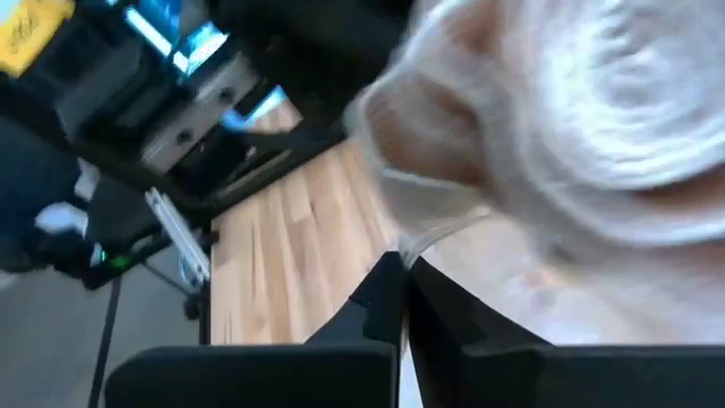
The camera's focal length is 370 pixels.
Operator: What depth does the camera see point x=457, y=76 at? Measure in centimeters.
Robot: 9.4
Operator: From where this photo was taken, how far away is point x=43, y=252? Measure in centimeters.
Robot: 58.3
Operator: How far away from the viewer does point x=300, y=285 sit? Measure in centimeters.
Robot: 46.6
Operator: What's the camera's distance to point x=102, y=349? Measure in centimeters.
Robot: 177.8
